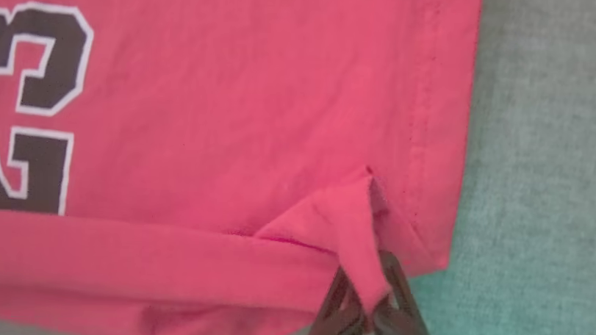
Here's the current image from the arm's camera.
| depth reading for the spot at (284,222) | 112 millimeters |
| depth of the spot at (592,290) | 92 millimeters |
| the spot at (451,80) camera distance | 112 millimeters |
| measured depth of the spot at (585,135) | 101 millimeters |
